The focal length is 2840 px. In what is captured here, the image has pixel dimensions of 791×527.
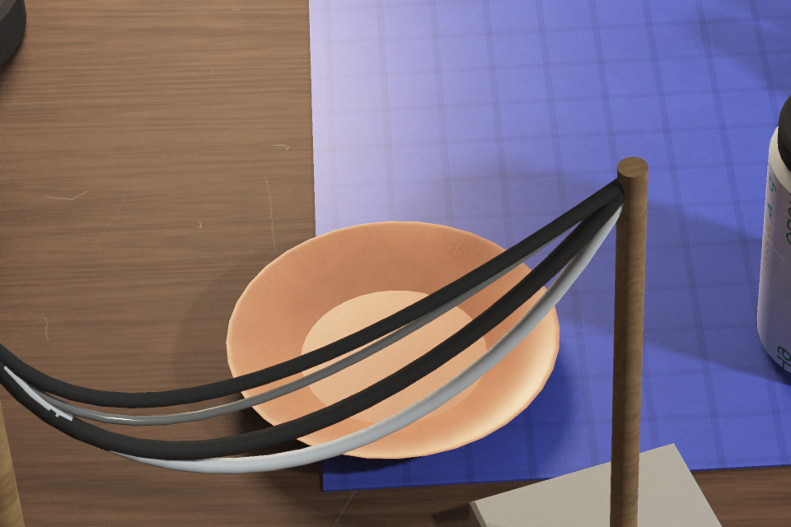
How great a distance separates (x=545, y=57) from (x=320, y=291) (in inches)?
8.82

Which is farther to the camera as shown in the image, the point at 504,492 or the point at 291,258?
the point at 291,258

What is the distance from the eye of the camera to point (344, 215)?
148.3cm

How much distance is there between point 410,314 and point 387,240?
1.043 feet

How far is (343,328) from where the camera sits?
141.7 cm

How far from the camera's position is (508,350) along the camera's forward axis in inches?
45.73

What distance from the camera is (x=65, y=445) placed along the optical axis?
4.510 feet

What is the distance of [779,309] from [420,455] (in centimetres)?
18.7

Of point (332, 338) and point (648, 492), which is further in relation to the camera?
point (332, 338)

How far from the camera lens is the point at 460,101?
60.82 inches

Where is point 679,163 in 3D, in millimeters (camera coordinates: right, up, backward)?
(150, 53, -1502)

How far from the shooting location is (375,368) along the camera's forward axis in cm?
139.7

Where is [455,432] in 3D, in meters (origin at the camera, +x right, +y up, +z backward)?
(0.028, -0.080, -1.349)

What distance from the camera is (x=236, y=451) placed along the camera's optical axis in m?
1.15

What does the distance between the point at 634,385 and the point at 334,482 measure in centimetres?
20.5

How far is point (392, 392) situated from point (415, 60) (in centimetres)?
44.9

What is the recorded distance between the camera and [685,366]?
4.578ft

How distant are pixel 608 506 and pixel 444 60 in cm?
34.9

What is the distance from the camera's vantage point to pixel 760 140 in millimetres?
1513

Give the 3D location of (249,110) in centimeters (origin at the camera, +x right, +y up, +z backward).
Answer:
(-8.0, 8.3, -154.8)
